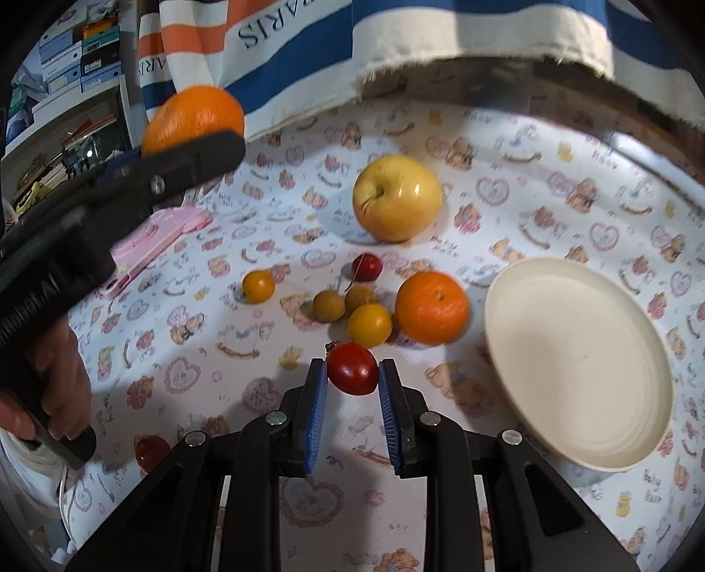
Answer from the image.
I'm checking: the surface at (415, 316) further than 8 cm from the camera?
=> Yep.
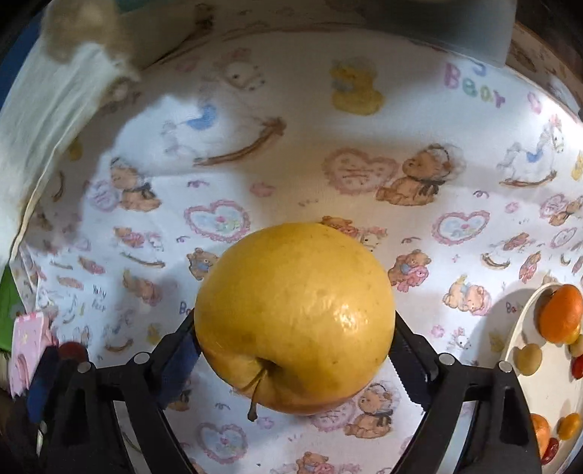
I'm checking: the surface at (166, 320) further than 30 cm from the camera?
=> Nope.
